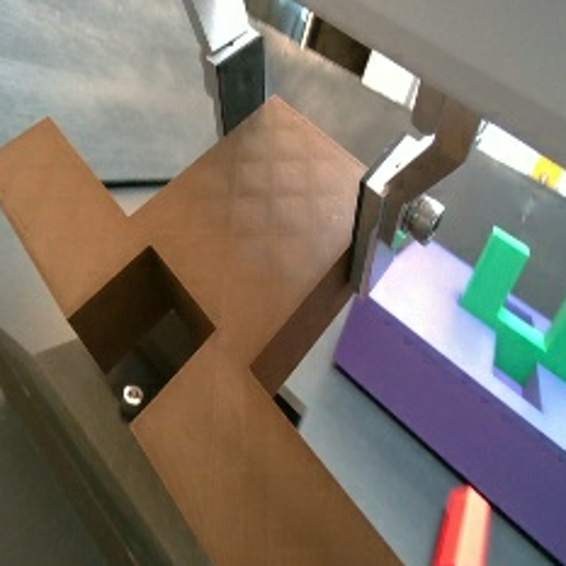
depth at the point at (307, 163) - 14 cm
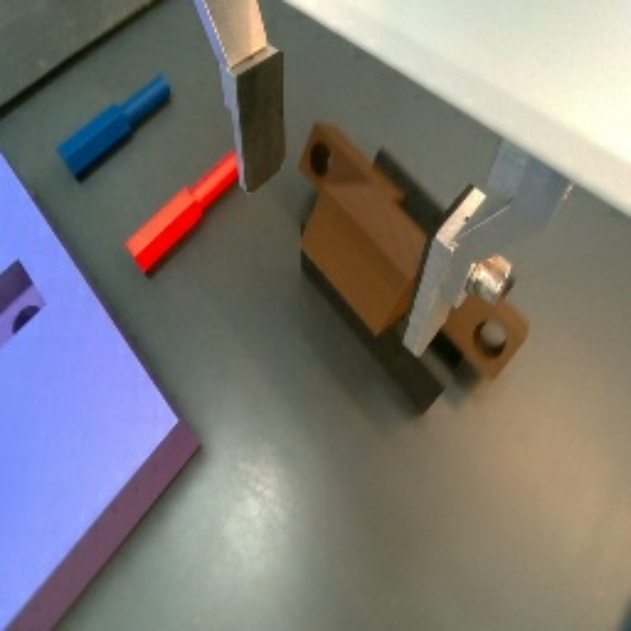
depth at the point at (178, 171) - 33 cm
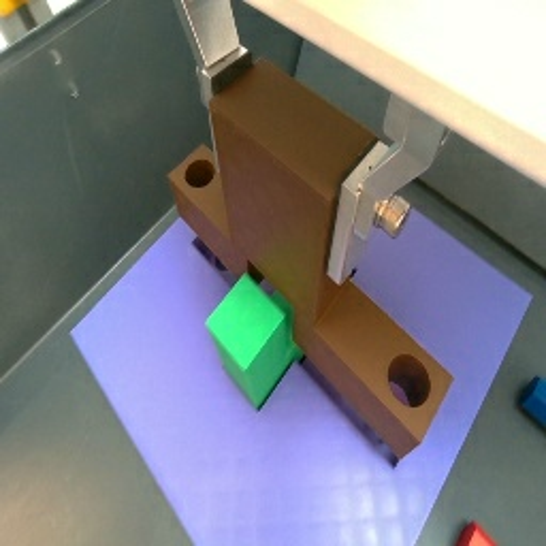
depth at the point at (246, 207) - 15 cm
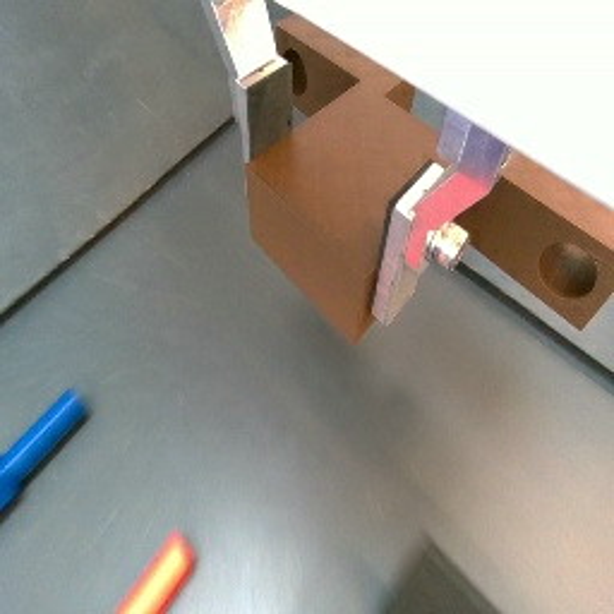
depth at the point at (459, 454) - 22 cm
